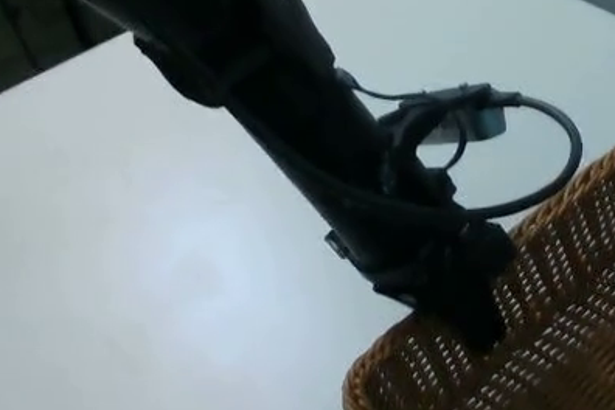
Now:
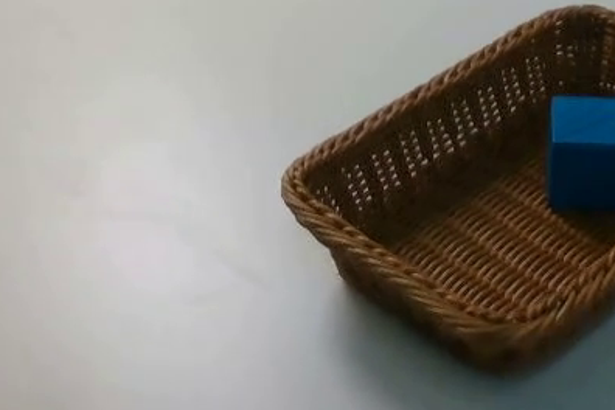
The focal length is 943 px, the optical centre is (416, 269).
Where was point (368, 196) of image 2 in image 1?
[435, 380]
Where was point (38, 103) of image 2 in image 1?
[87, 248]
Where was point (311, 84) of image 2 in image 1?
hidden
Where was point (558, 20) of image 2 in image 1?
out of view
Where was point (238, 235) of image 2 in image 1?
out of view
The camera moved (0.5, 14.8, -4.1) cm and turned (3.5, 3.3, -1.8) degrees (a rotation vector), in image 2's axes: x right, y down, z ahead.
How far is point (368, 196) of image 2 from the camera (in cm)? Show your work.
Same point in image 1: (435, 380)
Lens distortion: small
Without the rotation = (435, 380) rotated by (-3.5, -3.3, 1.8) degrees = (376, 439)
Disparity in y = 439 - 196 = 243 px
Pixels from centre = 439 - 269 = 170 px
Depth = (focal length * move down - pixels from centre * move ahead) / disparity = (943 * 14.8 - 170 * (-4.1)) / 243 = (13956.4 - (-697)) / 243 = 14653.4 / 243 = 60.3 cm
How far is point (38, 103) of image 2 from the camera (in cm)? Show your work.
Same point in image 1: (87, 248)
Lens distortion: small
Without the rotation = (87, 248) rotated by (-3.5, -3.3, 1.8) degrees = (25, 294)
Disparity in y = 294 - 103 = 191 px
Pixels from centre = 294 - 269 = 25 px
Depth = (focal length * move down - pixels from centre * move ahead) / disparity = (943 * 14.8 - 25 * (-4.1)) / 191 = (13956.4 - (-102.5)) / 191 = 14058.9 / 191 = 73.6 cm
